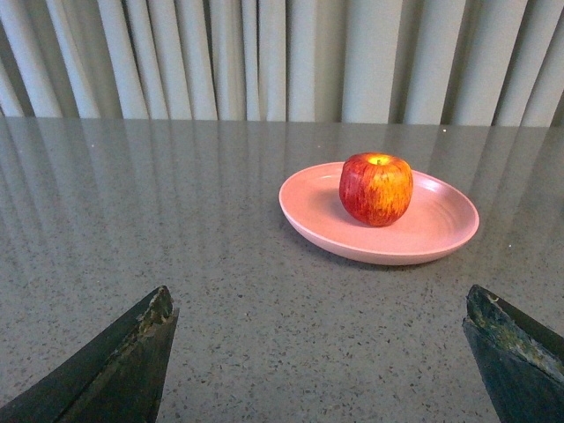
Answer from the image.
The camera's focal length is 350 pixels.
Query: So how far away from us is the apple near (376, 189) in this picture, in inches? Leave out the unit.
Result: 12.5
Query: Based on this photo, what's the distance between the plate near (308, 206) and the apple near (376, 189), in inches? Leave out the unit.
Result: 3.3
Query: Would you mind estimating how wide the apple near (376, 189) is, in inches? Leave out the unit.
Result: 2.7
